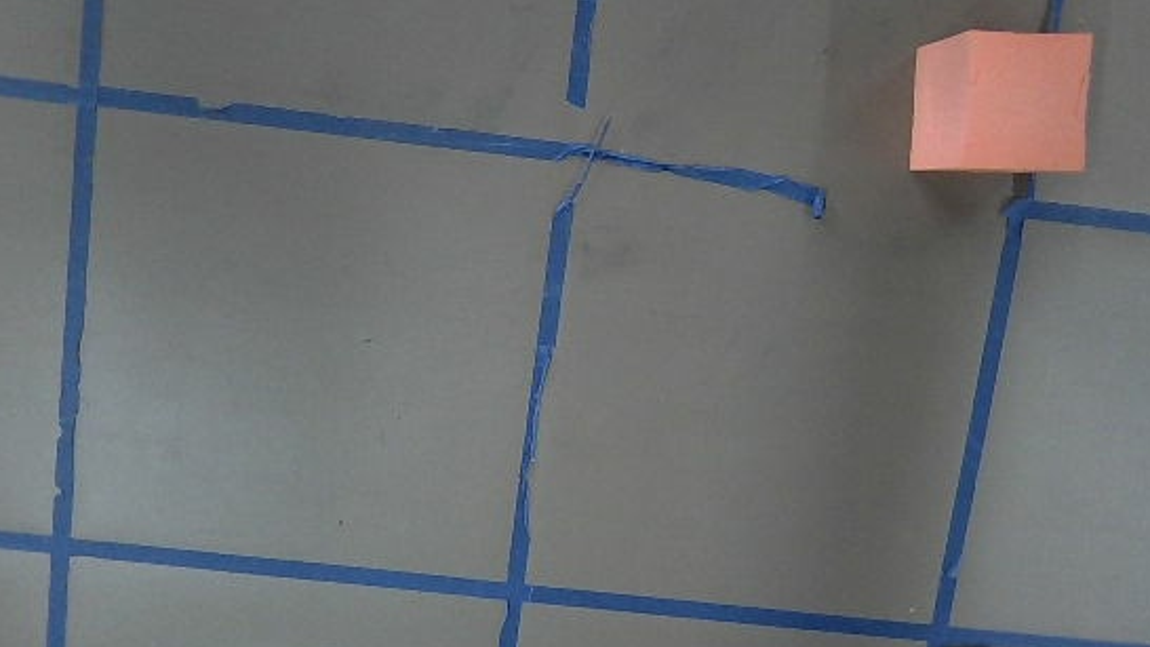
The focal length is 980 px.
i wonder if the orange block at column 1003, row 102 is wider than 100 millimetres no
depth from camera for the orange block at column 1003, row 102 443 millimetres
